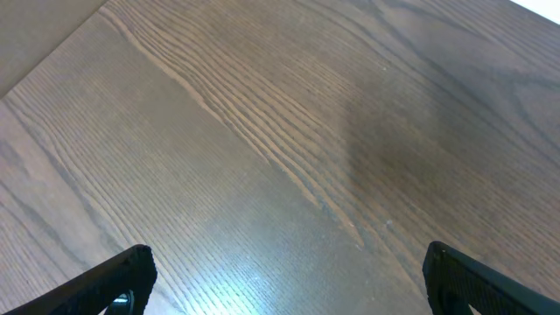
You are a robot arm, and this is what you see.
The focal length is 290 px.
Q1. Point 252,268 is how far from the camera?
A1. Maybe 30.7 centimeters.

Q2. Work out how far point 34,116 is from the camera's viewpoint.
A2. Looks like 39.1 centimeters.

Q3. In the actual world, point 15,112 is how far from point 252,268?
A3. I get 40.0 centimeters.

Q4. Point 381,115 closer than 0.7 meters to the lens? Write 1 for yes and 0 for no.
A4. 1

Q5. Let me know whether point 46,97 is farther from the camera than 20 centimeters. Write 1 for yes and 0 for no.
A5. 1

